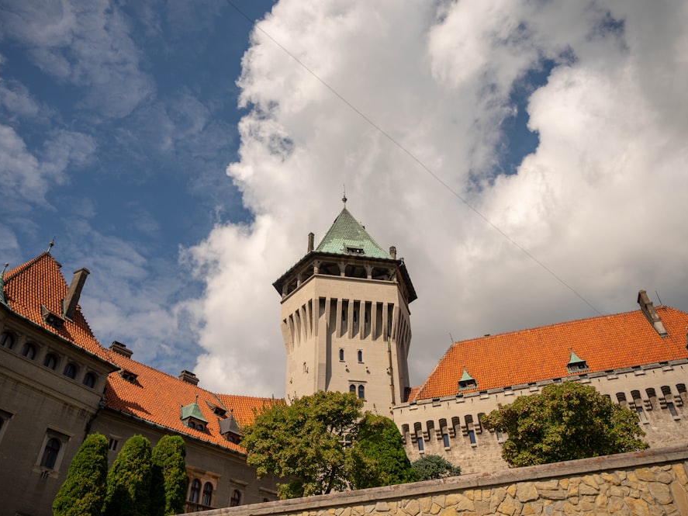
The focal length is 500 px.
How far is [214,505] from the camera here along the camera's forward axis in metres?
29.8

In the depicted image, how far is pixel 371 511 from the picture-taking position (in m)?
10.3

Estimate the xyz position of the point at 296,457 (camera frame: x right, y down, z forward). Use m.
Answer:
(-2.47, 10.38, 26.21)

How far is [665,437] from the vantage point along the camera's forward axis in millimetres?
31670

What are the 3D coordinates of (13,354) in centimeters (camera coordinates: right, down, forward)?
(-1565, 460, 2361)

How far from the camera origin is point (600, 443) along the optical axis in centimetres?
2554

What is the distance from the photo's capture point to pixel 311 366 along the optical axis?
3965cm

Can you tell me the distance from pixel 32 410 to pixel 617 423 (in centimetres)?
2912

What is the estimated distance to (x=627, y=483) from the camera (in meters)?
9.10

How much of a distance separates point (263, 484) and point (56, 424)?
46.6 ft

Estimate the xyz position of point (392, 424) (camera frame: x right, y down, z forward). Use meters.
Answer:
(3.33, 11.41, 34.53)

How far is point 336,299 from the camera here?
4203 cm

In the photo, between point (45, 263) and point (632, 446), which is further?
point (45, 263)

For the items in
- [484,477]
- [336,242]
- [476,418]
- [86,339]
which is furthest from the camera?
[336,242]

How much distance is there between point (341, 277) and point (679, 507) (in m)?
35.1

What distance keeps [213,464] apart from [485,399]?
19.2 m

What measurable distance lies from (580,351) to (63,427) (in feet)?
114

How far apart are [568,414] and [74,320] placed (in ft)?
90.3

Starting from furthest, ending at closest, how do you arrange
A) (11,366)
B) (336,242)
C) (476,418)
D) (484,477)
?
(336,242), (476,418), (11,366), (484,477)

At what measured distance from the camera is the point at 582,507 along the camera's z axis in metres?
9.12

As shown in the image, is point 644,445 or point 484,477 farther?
point 644,445

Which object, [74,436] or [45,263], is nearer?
[74,436]

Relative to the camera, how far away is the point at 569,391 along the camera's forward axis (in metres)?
26.4
